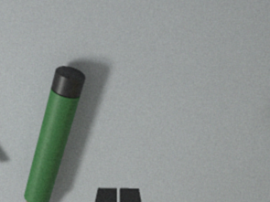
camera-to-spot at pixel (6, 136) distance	253 millimetres.
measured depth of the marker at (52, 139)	234 millimetres.
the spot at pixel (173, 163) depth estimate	261 millimetres.
